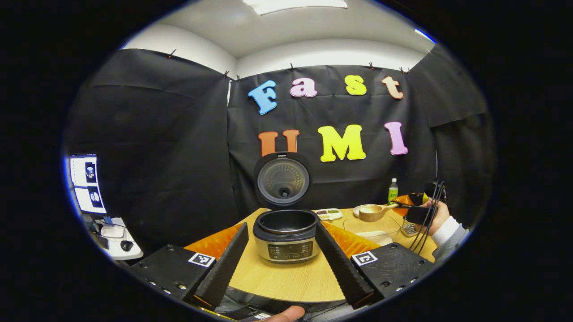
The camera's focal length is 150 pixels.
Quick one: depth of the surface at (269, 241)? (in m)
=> 0.322 metres
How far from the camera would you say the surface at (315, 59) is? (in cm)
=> 108.4 centimetres
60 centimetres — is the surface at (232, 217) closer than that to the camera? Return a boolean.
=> false
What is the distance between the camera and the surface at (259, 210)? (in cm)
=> 92.1 centimetres
